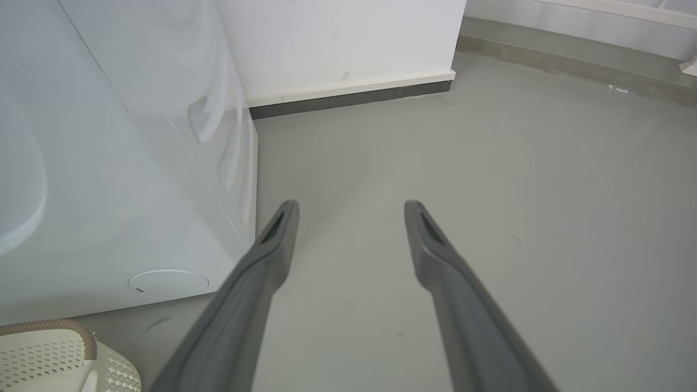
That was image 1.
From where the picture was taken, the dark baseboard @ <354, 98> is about 36.0 inches away.
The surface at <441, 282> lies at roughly 3.1 inches from the camera.
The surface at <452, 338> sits 2.7 inches from the camera.
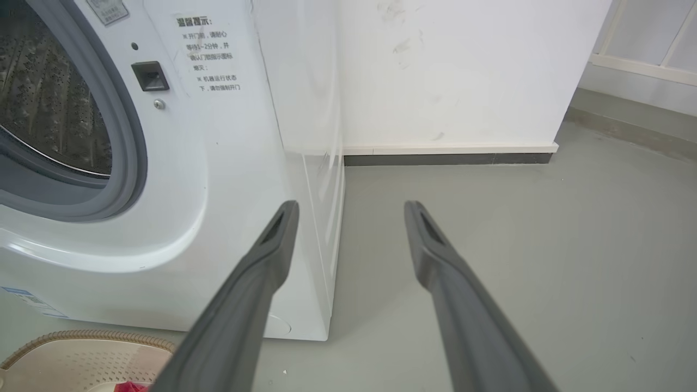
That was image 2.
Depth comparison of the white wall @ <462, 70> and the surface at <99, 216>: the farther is the white wall @ <462, 70>.
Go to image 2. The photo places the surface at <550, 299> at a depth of 21.3 inches.
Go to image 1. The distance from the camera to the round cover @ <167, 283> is 16.8 inches.
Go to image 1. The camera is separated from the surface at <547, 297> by 19.3 inches.
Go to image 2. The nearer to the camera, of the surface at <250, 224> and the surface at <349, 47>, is the surface at <250, 224>.
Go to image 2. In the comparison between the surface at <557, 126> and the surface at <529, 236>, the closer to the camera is the surface at <529, 236>.
